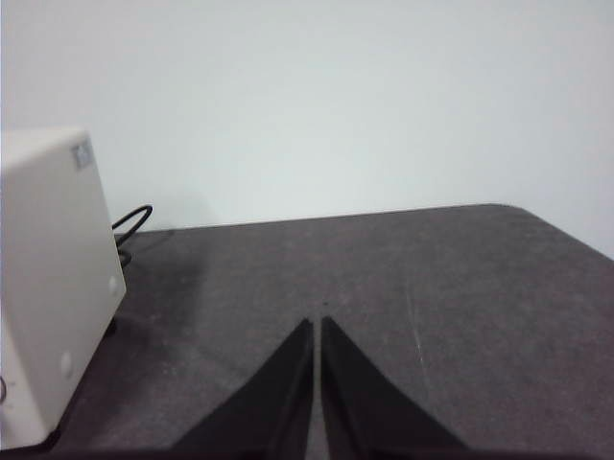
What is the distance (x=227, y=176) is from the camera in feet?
2.29

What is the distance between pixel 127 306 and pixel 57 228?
0.663ft

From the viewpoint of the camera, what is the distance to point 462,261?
22.39 inches

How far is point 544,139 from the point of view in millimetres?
712

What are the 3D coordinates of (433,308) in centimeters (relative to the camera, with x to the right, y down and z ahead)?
(12.7, 8.5, 46.5)

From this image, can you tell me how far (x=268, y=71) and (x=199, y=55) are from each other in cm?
10.0

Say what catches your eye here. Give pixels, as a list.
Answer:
- black power cable (129, 225)

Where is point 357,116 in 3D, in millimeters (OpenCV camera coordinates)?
(67, -176, 675)

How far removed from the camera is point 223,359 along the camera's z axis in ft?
1.31

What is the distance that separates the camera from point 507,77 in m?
0.67

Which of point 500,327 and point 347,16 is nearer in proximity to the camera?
point 500,327

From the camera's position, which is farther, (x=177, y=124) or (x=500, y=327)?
(x=177, y=124)

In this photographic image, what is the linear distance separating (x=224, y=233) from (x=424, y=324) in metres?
0.38

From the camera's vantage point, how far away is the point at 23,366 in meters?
0.26

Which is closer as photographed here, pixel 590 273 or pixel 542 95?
pixel 590 273

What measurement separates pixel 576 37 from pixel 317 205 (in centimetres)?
46.9

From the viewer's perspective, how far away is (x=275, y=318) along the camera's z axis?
46.0 centimetres

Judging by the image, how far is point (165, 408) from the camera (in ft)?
1.14
